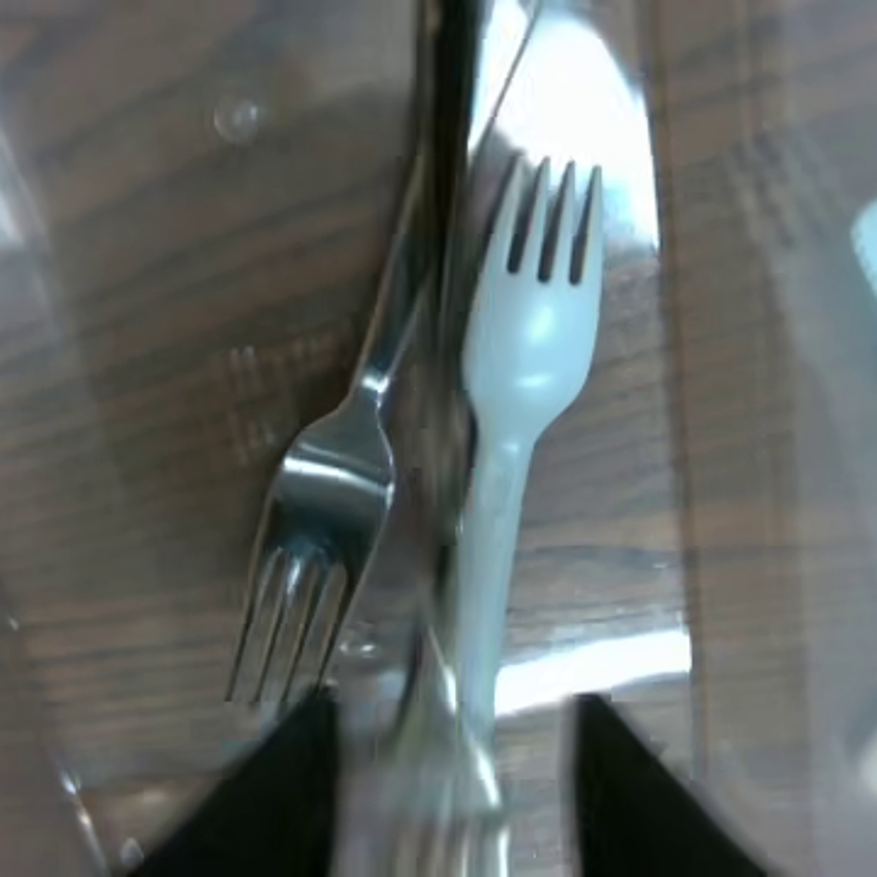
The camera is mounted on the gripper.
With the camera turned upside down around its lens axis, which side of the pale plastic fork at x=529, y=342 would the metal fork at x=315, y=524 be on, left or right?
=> Right.
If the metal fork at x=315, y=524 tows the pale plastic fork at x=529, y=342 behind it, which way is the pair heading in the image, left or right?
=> Left.
